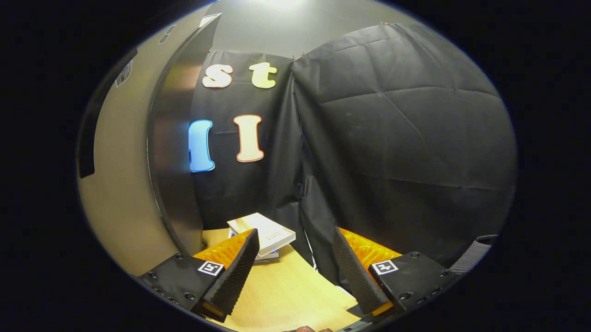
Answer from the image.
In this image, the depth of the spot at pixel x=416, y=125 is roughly 34.7 centimeters.
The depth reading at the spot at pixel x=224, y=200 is 70.9 centimeters.
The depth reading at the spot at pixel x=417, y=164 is 37.3 centimeters.
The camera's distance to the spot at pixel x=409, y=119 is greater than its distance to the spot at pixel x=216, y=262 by 29.3 centimeters.
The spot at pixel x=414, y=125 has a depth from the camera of 35.3 centimeters.
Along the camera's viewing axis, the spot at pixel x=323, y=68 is 60.9 centimeters out.
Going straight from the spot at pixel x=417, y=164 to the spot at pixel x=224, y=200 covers 90.4 centimeters.
